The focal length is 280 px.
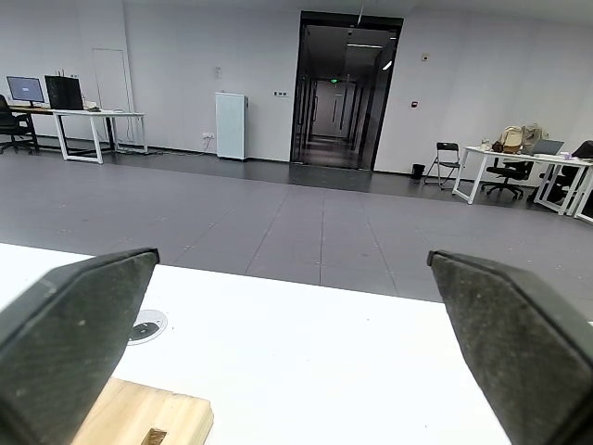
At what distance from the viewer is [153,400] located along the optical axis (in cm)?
22.5

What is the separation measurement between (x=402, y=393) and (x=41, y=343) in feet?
1.006

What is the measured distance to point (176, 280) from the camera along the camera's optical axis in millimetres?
416

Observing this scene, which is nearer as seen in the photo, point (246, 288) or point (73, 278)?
point (73, 278)

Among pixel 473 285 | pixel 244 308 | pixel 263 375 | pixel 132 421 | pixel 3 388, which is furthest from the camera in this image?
pixel 244 308

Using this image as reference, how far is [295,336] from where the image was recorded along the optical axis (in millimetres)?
338

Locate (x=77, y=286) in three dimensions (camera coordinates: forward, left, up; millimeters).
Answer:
(61, 47, -11)

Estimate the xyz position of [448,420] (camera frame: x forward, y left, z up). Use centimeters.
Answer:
(25.7, -14.1, -16.6)

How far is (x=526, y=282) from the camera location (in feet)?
0.205

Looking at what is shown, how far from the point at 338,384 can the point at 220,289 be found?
0.690ft

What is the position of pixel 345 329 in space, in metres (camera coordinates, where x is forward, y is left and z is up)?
(0.356, -0.064, -0.115)

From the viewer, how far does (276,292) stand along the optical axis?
16.29 inches

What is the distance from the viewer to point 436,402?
10.76 inches

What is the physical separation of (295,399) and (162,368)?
0.439ft

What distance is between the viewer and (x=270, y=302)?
39.2 centimetres

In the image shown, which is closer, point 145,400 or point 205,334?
point 145,400

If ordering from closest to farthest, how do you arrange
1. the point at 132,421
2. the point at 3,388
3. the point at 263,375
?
the point at 3,388 → the point at 132,421 → the point at 263,375

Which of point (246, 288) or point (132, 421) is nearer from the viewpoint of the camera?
point (132, 421)

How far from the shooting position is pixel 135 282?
0.085 meters

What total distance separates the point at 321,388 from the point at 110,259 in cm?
25.8

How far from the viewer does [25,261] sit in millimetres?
423

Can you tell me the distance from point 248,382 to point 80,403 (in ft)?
0.782

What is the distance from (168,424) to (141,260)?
0.186 m
